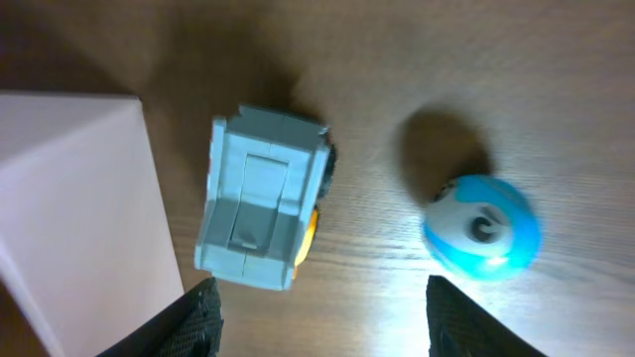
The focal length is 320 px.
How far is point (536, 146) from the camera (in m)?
0.19
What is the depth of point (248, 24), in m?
0.17
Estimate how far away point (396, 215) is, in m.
0.22
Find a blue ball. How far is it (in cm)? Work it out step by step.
Location: (481, 226)
Endpoints: (453, 271), (514, 187)
Size in pixels = √((514 − 453)² + (271 − 187)²) = 104 px
True size ≈ 5.4 cm
Distance = focal length × true size / size in pixels = 320 × 5.4 / 104 = 16.6 cm
